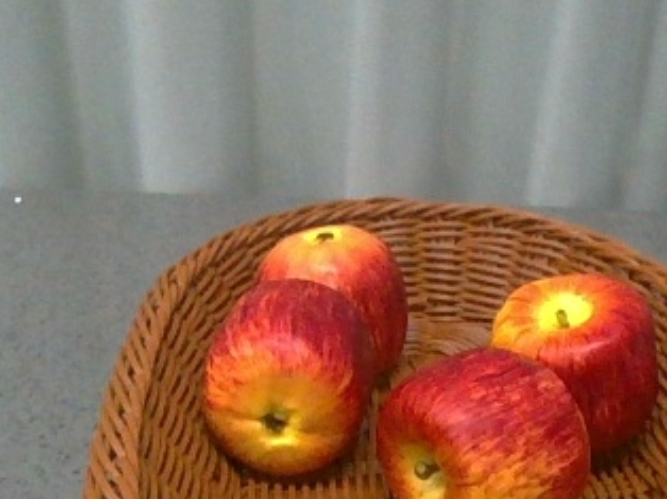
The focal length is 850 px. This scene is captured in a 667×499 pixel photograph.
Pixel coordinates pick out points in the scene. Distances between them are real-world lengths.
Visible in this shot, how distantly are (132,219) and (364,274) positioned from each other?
0.304m

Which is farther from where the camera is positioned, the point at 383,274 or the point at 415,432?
the point at 383,274

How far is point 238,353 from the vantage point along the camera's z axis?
0.986 ft

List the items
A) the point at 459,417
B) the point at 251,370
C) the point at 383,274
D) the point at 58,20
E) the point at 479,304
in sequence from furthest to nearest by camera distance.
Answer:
the point at 58,20 > the point at 479,304 > the point at 383,274 > the point at 251,370 > the point at 459,417

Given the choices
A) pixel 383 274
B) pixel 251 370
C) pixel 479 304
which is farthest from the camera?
pixel 479 304

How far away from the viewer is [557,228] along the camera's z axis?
1.391 ft

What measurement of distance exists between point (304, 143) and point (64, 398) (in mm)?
344

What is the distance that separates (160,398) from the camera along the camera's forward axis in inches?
11.78

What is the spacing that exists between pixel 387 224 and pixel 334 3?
239mm

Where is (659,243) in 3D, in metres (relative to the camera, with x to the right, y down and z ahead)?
(0.230, -0.004, 0.599)

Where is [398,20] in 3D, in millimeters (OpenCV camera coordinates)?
(46, -160, 621)

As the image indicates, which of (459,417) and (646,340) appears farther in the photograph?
(646,340)

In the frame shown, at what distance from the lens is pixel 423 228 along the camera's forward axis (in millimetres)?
450

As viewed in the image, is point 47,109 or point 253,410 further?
point 47,109

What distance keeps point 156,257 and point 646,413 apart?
335 millimetres

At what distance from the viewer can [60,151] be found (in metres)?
0.696

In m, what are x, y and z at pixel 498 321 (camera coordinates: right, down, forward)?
(0.065, 0.029, 0.332)

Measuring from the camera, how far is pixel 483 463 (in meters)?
0.253

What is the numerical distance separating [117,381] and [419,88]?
417 mm

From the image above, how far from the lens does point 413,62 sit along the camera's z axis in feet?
2.096

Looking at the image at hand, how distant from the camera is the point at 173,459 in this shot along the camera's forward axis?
0.283 meters

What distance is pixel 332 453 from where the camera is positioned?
1.024ft

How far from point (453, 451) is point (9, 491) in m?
0.185
